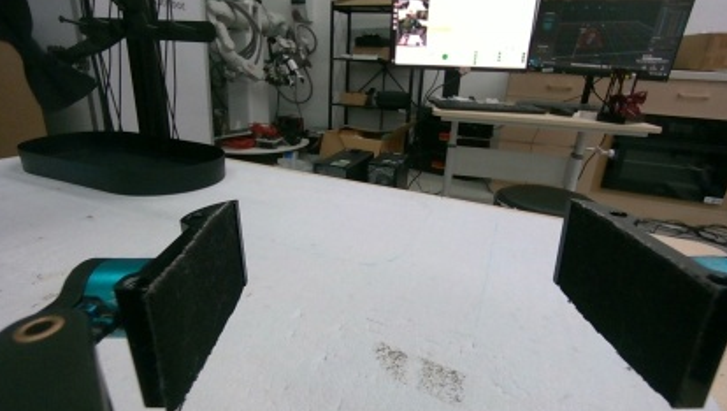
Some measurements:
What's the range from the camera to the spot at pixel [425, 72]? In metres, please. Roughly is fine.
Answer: 3.1
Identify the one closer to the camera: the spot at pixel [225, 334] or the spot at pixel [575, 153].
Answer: spot at pixel [225, 334]
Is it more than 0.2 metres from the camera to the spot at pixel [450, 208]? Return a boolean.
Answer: True
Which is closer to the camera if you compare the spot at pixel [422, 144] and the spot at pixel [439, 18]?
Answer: spot at pixel [439, 18]
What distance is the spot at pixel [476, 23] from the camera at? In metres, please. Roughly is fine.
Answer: 1.6
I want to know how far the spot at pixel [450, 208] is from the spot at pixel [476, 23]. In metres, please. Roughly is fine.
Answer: 1.5
